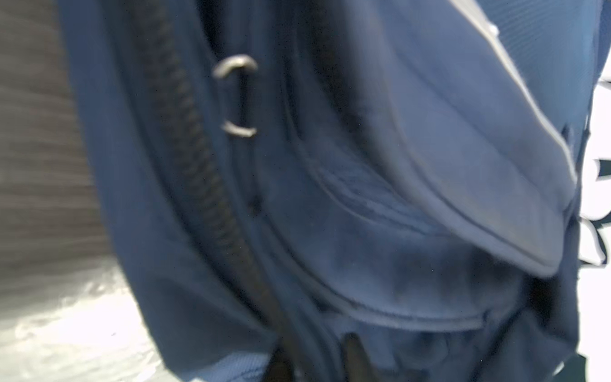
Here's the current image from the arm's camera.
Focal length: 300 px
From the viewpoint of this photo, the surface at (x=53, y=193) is 3.6 inches away.
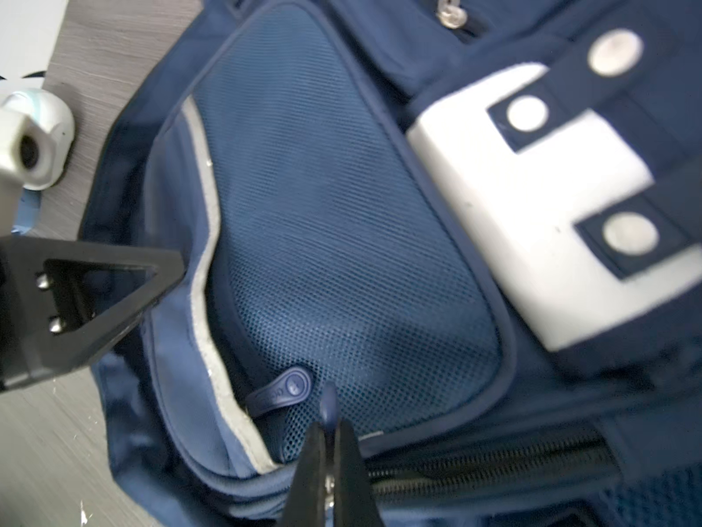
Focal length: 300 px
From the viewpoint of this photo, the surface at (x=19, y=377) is 4.9 inches away.
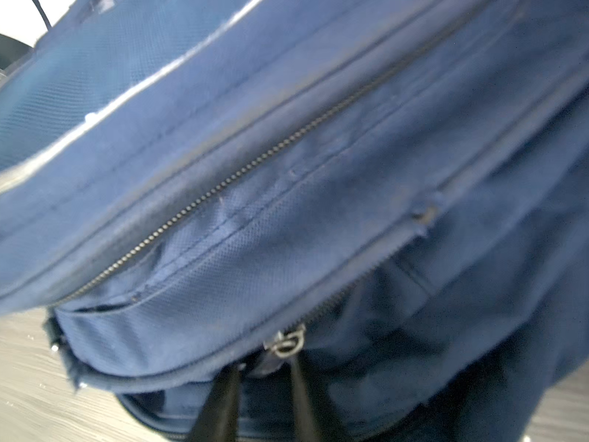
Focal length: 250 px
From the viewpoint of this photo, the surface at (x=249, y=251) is 3.1 inches away.
